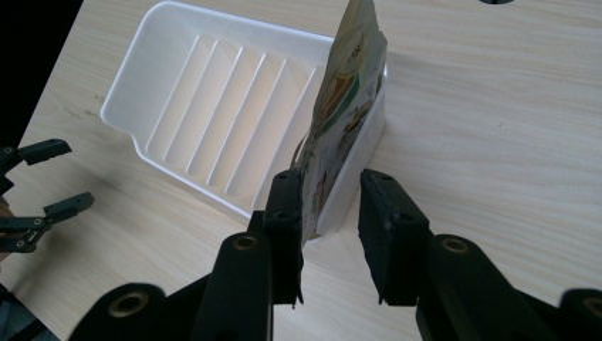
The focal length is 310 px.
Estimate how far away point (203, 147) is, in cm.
27.1
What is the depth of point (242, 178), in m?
0.26
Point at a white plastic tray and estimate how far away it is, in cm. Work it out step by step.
Pixel: (212, 95)
Edge pixels: (176, 178), (249, 21)
Size in pixels = √((249 - 176)² + (178 - 21)²) = 173 px
Actual size ≈ 15.1 cm
Depth = focal length × actual size / size in pixels = 310 × 15.1 / 173 = 27.1 cm
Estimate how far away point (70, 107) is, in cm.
44.3
